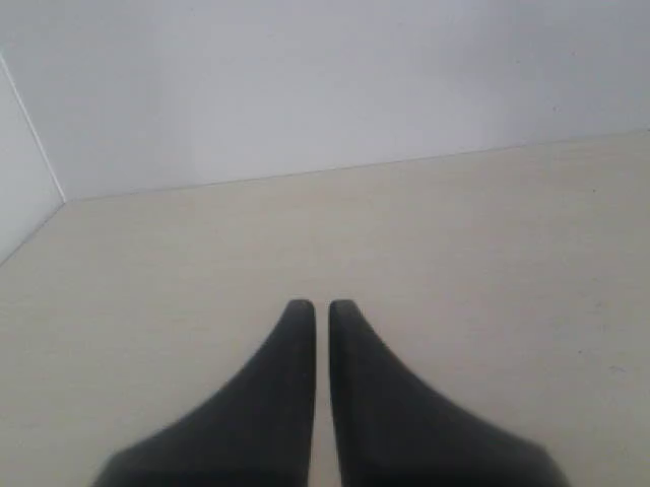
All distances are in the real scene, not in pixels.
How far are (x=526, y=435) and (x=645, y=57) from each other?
1.565 feet

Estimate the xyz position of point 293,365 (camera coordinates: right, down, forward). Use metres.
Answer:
(-0.005, 0.024, 0.084)

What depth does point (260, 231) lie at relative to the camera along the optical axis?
0.54 metres

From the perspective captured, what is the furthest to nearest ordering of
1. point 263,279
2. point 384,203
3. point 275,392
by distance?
point 384,203 → point 263,279 → point 275,392

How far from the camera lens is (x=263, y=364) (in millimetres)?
84

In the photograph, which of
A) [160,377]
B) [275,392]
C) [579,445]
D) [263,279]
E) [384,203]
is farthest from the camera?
[384,203]

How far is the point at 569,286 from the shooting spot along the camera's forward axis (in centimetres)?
40.0

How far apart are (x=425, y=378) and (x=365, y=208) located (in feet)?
0.81

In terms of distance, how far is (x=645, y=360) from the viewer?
1.077ft

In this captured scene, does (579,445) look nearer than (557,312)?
Yes

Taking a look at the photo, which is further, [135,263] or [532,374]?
[135,263]

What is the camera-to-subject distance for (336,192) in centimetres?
60.1

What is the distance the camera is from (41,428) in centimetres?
34.6

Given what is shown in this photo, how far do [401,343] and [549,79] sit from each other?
1.272 feet

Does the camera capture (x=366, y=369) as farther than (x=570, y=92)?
No

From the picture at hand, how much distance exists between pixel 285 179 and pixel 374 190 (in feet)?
0.41

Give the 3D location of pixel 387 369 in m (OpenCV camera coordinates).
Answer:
(0.011, 0.025, 0.083)

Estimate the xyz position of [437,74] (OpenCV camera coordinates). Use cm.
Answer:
(13.2, -16.9, 58.1)

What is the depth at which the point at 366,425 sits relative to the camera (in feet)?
0.21

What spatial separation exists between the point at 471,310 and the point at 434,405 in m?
0.34

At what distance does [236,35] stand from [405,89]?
8.02 inches

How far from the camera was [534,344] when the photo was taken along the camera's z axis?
352 millimetres

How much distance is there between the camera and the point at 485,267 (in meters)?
0.43
